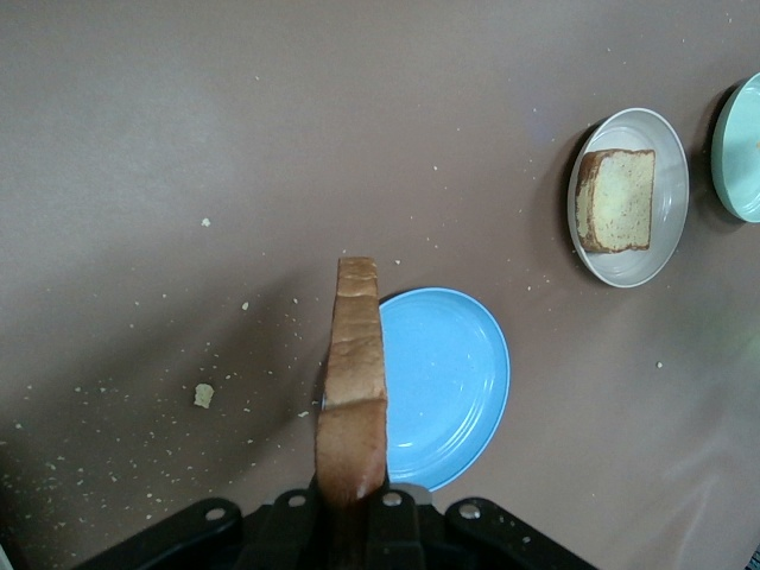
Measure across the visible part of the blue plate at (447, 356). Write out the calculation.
Actual span: about 18.9 cm
Edge pixels: (442, 288), (451, 480)
Apparent span = sqrt((451 - 442)^2 + (480 - 288)^2) = 192 px
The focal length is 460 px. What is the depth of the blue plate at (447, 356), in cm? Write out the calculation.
Distance from the camera = focal length * actual span / apparent span = 460 * 18.9 / 192 = 45.3 cm
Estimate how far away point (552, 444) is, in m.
0.538
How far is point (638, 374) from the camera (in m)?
0.593
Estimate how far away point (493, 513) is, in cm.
10.9
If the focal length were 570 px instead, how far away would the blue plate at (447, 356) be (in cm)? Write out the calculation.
Distance from the camera = focal length * actual span / apparent span = 570 * 18.9 / 192 = 56.1 cm
